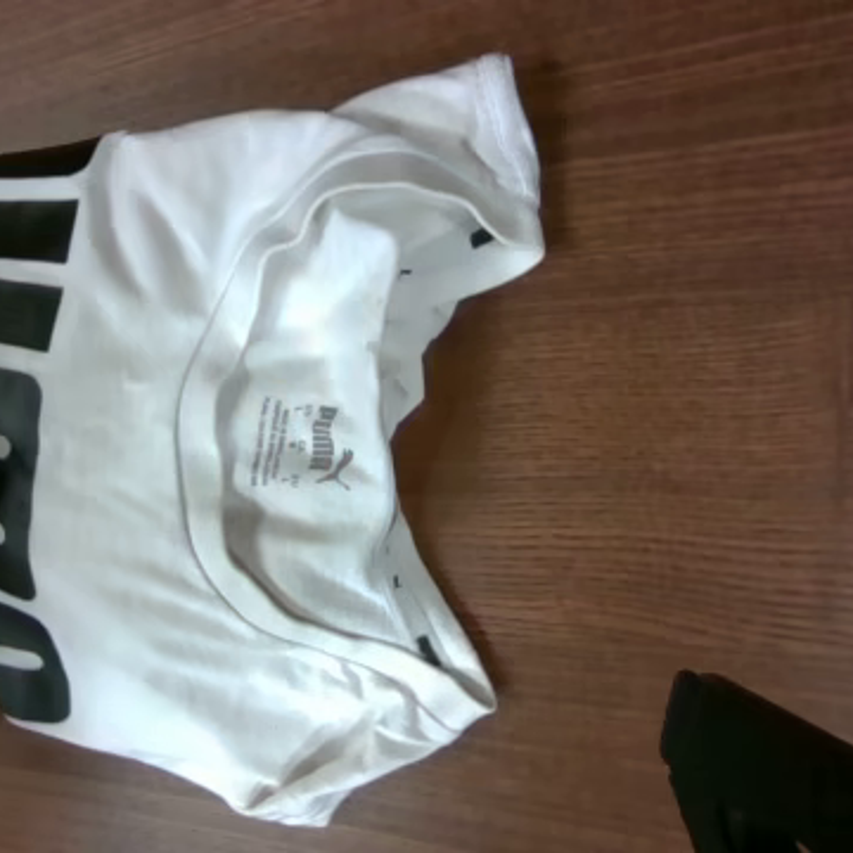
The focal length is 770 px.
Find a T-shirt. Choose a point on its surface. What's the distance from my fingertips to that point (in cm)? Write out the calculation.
Where the fingertips would meet: pixel (315, 706), depth ≈ 9.5 cm
T-shirt: pixel (186, 285), depth ≈ 24.1 cm
Forward = object depth - fingertip depth = 24.1 - 9.5 = 14.6 cm
Right of the fingertips ≈ -4.1 cm
Down from the fingertips ≈ -7.8 cm
Total distance = √(forward² + right² + down²) = √(14.6² + (-4.1)² + (-7.8)²) = 17.1 cm
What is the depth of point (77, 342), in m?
0.249
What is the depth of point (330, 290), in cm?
22.3
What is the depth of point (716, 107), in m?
0.207
